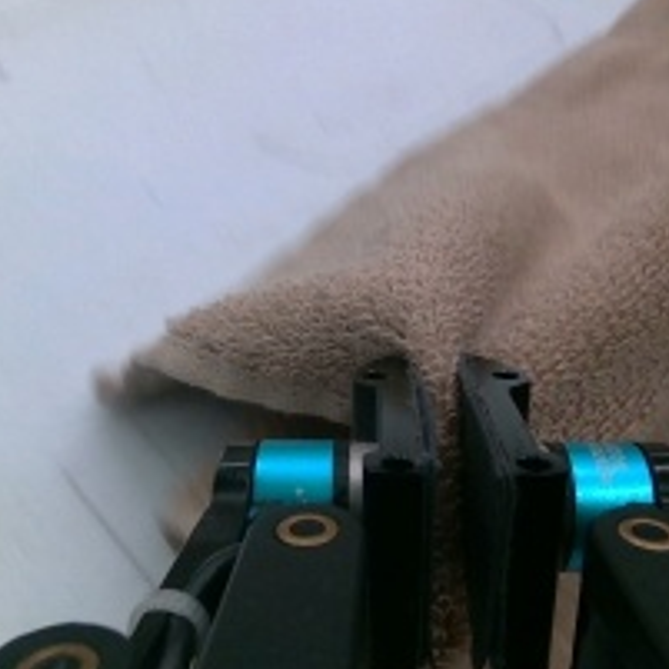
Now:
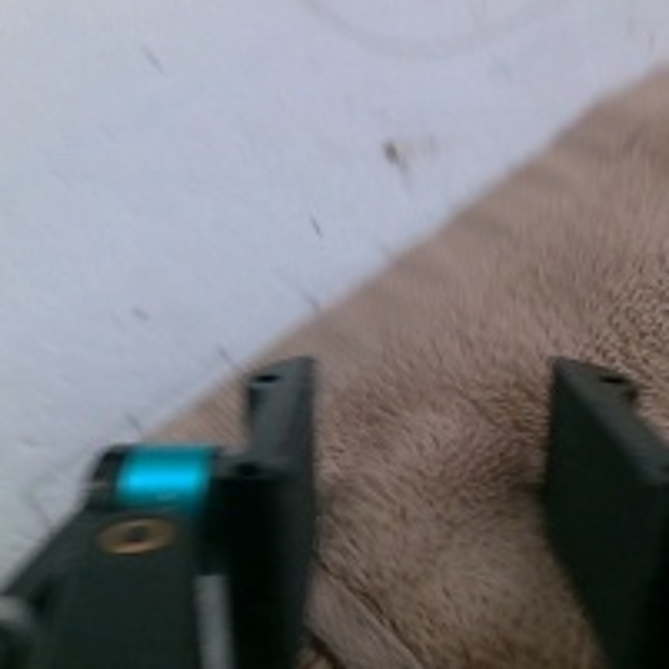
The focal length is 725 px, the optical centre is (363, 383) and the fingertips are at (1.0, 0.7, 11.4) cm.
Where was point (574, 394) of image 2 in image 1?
[463, 388]
